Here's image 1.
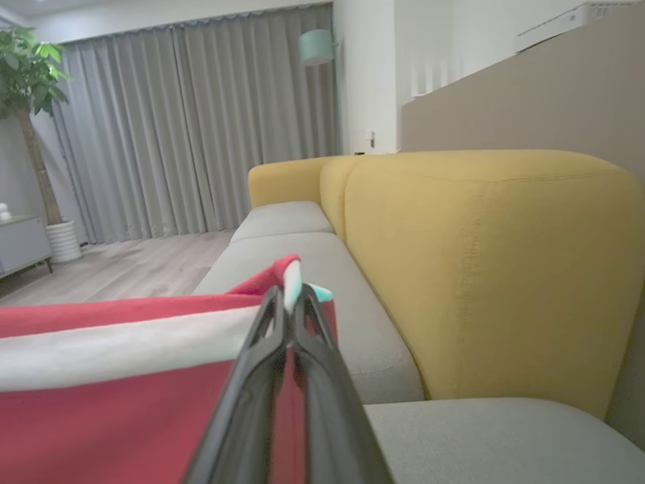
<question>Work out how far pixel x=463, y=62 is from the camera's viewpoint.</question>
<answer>1.64 m</answer>
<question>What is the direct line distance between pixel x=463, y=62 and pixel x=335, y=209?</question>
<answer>0.87 m</answer>
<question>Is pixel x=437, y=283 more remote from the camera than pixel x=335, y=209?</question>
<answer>No</answer>
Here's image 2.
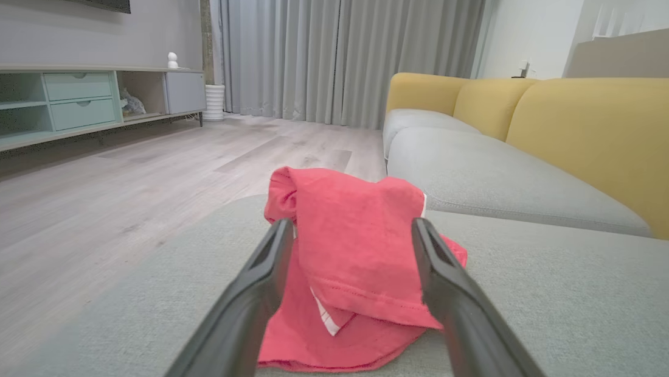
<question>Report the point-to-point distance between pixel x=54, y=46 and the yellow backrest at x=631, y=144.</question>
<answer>2.84 m</answer>
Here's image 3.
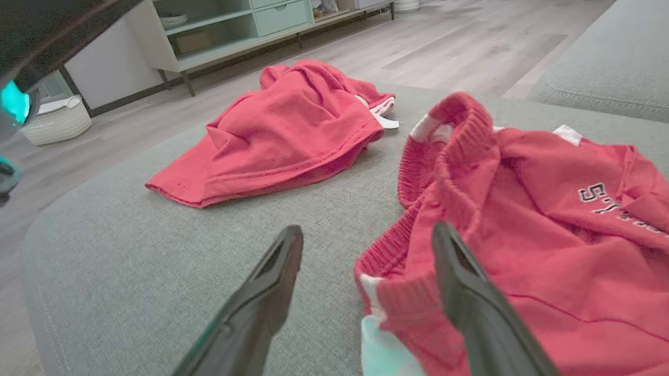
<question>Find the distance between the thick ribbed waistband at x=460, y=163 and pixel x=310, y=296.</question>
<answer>0.12 m</answer>
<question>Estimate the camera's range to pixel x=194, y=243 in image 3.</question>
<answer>0.26 m</answer>
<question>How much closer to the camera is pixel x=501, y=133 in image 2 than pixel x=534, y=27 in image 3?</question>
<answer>0.44 m</answer>
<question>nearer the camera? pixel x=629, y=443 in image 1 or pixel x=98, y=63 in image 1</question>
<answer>Pixel x=629, y=443 in image 1</answer>
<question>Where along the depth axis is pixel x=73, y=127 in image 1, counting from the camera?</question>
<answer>3.27 m</answer>
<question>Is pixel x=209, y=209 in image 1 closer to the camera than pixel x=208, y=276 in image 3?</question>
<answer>No</answer>
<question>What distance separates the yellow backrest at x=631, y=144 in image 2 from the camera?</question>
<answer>0.76 m</answer>
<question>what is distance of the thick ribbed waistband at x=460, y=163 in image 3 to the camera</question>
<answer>0.19 m</answer>
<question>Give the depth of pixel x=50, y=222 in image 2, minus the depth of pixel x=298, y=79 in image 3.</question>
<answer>0.77 m</answer>
